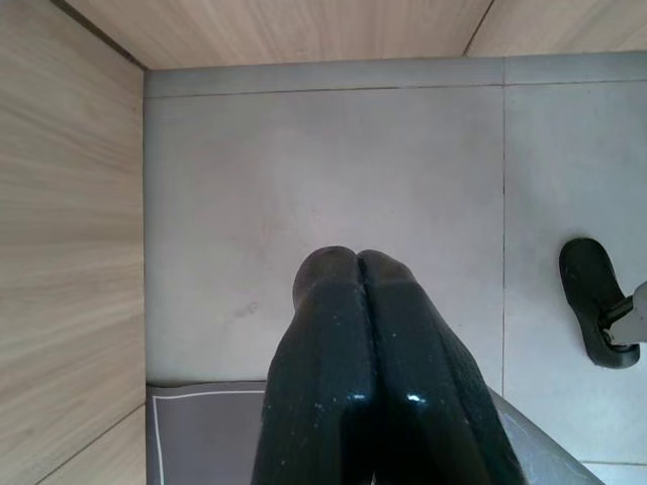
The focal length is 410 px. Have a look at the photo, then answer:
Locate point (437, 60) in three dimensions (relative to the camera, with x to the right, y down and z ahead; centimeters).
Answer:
(16.5, -27.0, 61.1)

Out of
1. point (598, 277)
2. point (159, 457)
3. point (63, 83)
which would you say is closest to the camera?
point (63, 83)

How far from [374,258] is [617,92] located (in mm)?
687

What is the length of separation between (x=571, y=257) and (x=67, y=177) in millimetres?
681

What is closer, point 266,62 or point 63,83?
point 63,83

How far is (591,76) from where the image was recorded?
59.6 centimetres

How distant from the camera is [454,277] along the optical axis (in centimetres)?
62.6

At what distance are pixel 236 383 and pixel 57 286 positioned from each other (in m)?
0.31

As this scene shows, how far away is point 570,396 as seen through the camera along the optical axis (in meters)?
0.61

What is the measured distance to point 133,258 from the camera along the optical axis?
61.2 cm

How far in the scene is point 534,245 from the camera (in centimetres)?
61.5

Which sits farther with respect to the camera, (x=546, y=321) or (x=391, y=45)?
(x=546, y=321)

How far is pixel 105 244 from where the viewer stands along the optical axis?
0.54m

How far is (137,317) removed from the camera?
62.1 cm

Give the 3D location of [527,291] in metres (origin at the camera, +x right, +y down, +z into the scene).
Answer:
(0.302, 0.077, 0.616)

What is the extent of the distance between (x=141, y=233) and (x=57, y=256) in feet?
0.61

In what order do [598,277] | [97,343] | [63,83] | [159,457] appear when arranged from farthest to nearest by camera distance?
[159,457]
[598,277]
[97,343]
[63,83]

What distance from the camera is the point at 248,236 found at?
65.0 centimetres

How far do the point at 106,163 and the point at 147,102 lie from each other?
15.4cm

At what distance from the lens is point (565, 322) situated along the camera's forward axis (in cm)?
61.0

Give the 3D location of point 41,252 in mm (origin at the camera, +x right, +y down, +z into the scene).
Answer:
(-300, 12, 429)

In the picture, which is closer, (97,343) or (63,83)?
(63,83)

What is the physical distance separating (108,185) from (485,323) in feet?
1.89
